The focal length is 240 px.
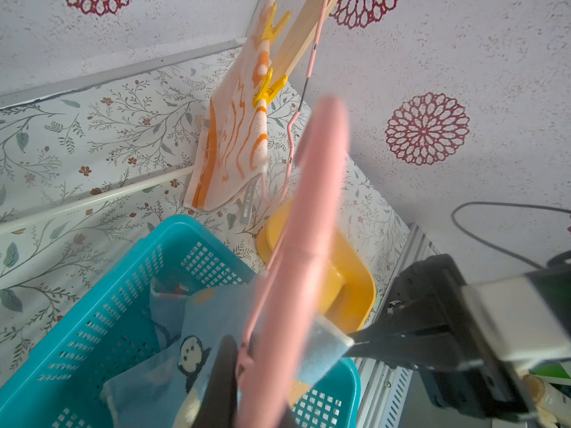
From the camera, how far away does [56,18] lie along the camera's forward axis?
0.32 m

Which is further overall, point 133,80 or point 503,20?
point 503,20

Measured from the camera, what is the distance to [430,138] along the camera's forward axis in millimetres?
668

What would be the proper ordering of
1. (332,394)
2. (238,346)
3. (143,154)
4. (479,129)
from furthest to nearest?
(479,129) > (143,154) > (332,394) > (238,346)

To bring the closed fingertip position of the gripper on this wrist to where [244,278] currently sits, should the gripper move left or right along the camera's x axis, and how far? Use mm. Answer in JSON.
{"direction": "left", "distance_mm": 43}

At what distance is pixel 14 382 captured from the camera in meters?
0.17

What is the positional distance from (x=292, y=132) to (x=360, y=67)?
239 mm

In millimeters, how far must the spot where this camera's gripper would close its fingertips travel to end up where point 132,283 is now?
259

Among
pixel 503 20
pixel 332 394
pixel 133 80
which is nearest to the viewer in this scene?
pixel 332 394

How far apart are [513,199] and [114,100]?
89.3 centimetres

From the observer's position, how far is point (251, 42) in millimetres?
342

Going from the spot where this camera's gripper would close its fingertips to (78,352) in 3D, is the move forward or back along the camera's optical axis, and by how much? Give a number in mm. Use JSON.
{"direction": "forward", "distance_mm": 146}

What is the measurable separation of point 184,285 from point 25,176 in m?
0.28

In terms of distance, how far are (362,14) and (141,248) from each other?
69.5 cm

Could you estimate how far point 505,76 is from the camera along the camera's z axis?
55.2 centimetres

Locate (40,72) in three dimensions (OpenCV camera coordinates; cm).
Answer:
(-41.8, -22.8, 34.7)

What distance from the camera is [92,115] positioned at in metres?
0.37

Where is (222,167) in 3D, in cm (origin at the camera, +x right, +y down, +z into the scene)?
(-10.3, -7.0, 37.1)

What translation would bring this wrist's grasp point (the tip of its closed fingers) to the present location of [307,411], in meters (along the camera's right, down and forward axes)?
(0.044, 0.222, 0.268)

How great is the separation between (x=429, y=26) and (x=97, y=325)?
0.79m

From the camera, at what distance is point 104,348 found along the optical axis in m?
0.28

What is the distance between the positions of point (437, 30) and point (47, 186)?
2.577 feet

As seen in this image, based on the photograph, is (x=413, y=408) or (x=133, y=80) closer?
(x=133, y=80)

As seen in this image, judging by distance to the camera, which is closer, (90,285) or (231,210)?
(90,285)

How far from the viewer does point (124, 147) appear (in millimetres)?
381

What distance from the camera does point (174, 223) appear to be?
0.954 feet

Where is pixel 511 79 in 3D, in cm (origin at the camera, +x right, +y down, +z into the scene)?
(44.0, -25.1, 55.0)
